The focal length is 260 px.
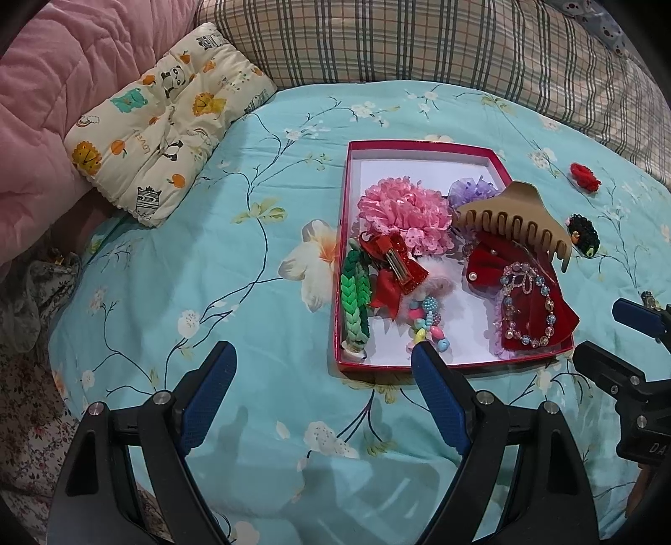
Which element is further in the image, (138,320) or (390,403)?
(138,320)

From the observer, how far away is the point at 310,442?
0.158 m

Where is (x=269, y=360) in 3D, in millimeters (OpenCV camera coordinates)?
(-44, 70, 203)

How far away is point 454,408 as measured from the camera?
0.067 metres

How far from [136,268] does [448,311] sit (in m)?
0.381

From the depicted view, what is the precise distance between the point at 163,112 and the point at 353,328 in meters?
0.484

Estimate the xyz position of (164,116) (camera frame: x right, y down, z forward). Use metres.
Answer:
(-0.288, -0.289, 0.340)

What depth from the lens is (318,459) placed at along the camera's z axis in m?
0.132

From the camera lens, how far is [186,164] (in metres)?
0.373

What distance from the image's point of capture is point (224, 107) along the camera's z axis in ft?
1.346

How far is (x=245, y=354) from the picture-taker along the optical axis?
21.0 centimetres

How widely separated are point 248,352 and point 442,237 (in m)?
0.197

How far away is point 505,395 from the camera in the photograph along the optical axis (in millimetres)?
151

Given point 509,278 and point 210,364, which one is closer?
point 210,364

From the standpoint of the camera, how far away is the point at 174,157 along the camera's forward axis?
0.356m

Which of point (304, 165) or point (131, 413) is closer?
point (131, 413)

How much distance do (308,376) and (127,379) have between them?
200mm

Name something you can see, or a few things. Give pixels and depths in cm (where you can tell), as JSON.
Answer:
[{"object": "black hair tie", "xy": [583, 233]}, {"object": "animal-print cushion", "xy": [168, 120], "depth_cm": 35.2}, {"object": "green braid", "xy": [356, 297], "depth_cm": 19.9}, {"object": "pink quilt", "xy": [54, 75]}, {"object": "plaid pillow", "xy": [420, 42]}, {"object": "bead bracelet", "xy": [526, 310]}]
